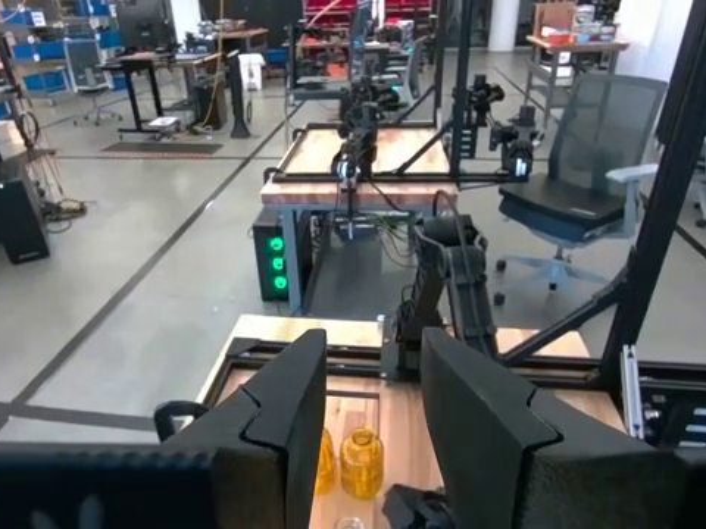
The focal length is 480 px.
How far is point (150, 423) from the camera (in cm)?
200.6
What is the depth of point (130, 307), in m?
2.81
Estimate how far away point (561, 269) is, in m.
2.53
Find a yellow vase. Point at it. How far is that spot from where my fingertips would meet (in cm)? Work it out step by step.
Where the fingertips would meet: pixel (379, 351), depth ≈ 11.0 cm
Yellow vase: pixel (364, 448), depth ≈ 63.9 cm
Ahead = object depth − fingertip depth = 63.9 − 11.0 = 52.9 cm
Right of the fingertips ≈ 2.8 cm
Down from the fingertips ≈ 22.4 cm
Total distance = √(ahead² + right² + down²) = √(52.9² + 2.8² + 22.4²) = 57.5 cm
